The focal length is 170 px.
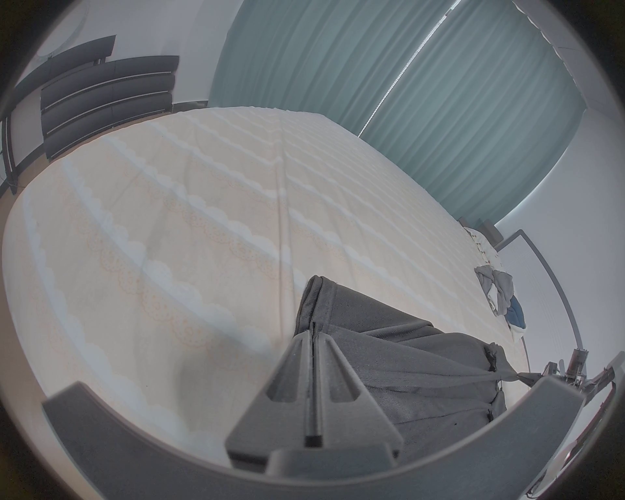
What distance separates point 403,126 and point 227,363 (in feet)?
5.384

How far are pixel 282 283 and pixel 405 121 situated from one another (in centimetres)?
157.6

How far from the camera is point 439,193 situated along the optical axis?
1.306m

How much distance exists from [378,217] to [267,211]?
224 mm

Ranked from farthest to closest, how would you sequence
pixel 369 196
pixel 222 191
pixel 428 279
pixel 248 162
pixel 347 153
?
pixel 347 153, pixel 369 196, pixel 428 279, pixel 248 162, pixel 222 191

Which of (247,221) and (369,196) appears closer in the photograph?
(247,221)

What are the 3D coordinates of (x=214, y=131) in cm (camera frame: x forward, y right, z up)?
(25.1, -18.4, 22.4)

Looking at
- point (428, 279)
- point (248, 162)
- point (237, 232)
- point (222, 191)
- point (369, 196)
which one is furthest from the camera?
point (369, 196)

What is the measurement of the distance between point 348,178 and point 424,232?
0.874 feet

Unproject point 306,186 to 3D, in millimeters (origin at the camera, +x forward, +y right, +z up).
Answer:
(263, -8, 103)

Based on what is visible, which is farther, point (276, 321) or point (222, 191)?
point (222, 191)

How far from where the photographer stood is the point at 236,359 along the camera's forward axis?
9.4 centimetres

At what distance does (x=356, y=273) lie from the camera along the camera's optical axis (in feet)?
0.654

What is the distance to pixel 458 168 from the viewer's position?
1.088 metres

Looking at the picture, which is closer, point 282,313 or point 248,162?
point 282,313

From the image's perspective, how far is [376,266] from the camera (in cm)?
22.5

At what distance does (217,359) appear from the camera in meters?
0.088

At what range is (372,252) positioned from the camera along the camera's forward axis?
240 mm

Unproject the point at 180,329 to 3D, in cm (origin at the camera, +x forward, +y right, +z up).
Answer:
(8.6, -8.6, -5.2)

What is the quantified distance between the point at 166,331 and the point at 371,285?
205 millimetres

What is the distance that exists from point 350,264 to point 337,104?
1525mm

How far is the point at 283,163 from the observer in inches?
10.60

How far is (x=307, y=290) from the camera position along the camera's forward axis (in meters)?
0.150
